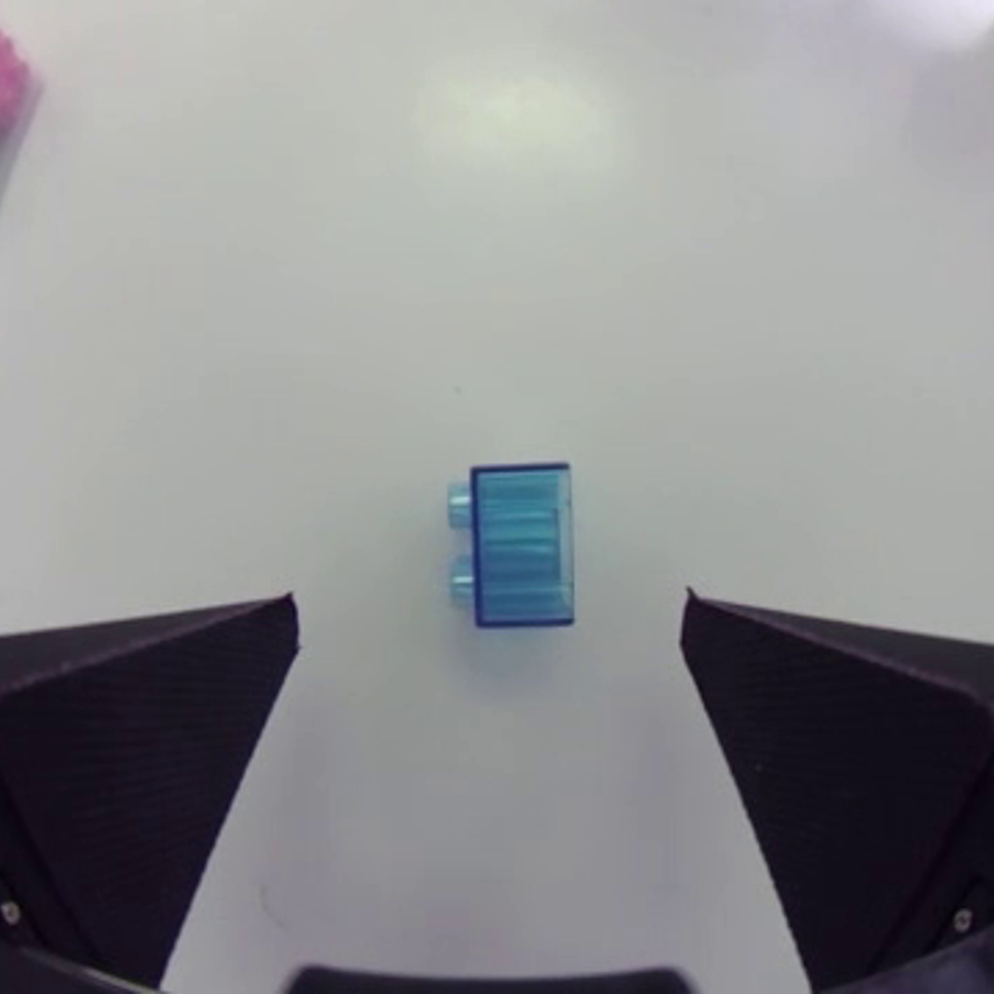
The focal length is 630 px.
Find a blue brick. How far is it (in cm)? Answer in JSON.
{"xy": [525, 542], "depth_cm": 11.8}
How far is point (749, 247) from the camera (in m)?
0.154
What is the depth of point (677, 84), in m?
0.158
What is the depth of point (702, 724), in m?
0.144
